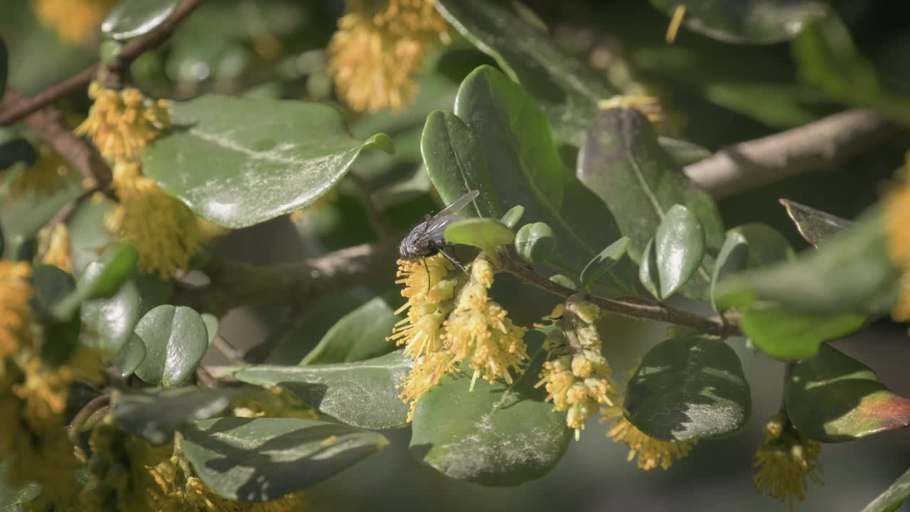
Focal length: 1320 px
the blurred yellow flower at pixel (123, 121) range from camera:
15.1 cm
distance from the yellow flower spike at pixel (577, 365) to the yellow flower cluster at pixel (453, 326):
1.2 cm
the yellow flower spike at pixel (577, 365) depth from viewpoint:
12.4 cm
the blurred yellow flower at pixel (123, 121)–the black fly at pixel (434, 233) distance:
4.5 cm
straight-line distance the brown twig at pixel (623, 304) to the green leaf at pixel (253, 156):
4.4 cm
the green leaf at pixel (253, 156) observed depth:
14.4 cm
